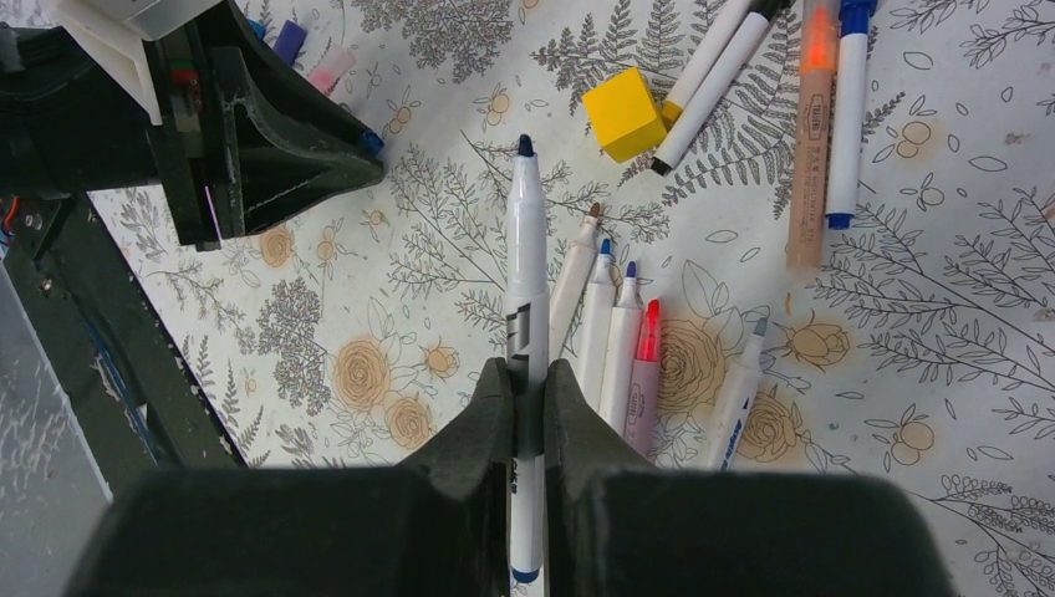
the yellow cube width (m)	0.03
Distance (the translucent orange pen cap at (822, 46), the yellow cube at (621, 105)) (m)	0.08
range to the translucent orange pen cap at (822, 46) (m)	0.20
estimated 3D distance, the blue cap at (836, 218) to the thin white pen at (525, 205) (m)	0.14
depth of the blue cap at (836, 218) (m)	0.20
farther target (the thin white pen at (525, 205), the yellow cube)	yellow cube
